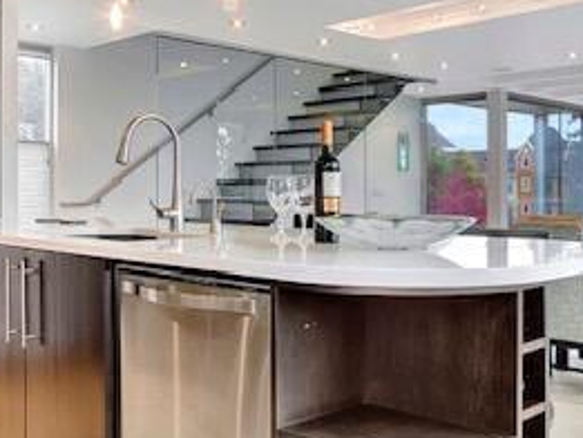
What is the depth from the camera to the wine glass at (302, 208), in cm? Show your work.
Edge pixels: (303, 172), (301, 237)
True size parallel to the image plane ~ 18.8 cm
Apparent size = sqrt((303 - 301)**2 + (237 - 172)**2) = 65 px
Focal length ~ 770 px
Distance from the camera = focal length * true size / apparent size = 770 * 18.8 / 65 = 222.7 cm
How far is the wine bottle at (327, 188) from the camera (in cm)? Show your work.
Edge pixels: (327, 118), (327, 243)
True size parallel to the image plane ~ 37.0 cm
Apparent size = 243 - 118 = 125 px
Distance from the camera = focal length * true size / apparent size = 770 * 37.0 / 125 = 227.9 cm
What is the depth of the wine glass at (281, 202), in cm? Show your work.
Edge pixels: (278, 175), (287, 237)
True size parallel to the image plane ~ 17.9 cm
Apparent size = sqrt((287 - 278)**2 + (237 - 175)**2) = 63 px
Distance from the camera = focal length * true size / apparent size = 770 * 17.9 / 63 = 218.8 cm
